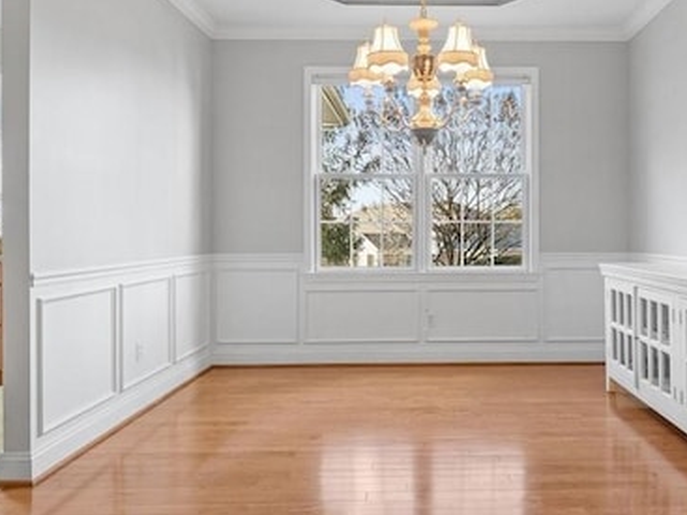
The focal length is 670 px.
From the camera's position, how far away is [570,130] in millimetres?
5249

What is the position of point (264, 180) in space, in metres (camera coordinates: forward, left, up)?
(5.50, 0.62, 0.63)

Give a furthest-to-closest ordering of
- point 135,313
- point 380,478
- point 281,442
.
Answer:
point 135,313 > point 281,442 > point 380,478

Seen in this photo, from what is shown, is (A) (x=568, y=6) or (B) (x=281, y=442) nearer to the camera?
(B) (x=281, y=442)

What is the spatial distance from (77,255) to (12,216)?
0.46m

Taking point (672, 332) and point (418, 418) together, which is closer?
point (672, 332)

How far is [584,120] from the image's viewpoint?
5.23 m

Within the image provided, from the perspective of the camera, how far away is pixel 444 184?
5.44 m

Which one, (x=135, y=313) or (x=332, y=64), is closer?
(x=135, y=313)

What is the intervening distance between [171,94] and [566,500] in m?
3.54

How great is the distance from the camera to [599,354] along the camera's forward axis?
525 cm

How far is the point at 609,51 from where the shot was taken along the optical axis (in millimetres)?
5183

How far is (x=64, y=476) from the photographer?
3195 millimetres

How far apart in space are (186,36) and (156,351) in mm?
2220

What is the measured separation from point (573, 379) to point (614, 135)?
2012 mm

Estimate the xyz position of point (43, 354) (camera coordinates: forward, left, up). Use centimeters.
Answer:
(318, 132, -43)

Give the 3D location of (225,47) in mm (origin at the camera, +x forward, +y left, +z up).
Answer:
(5472, 937, 1695)

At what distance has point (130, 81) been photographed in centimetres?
400

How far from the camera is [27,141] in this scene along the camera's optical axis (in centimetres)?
303

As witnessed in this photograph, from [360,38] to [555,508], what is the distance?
4003 mm

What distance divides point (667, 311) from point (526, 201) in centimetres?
226

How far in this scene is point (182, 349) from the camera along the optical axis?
497 cm

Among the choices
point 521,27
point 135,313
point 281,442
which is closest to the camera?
point 281,442
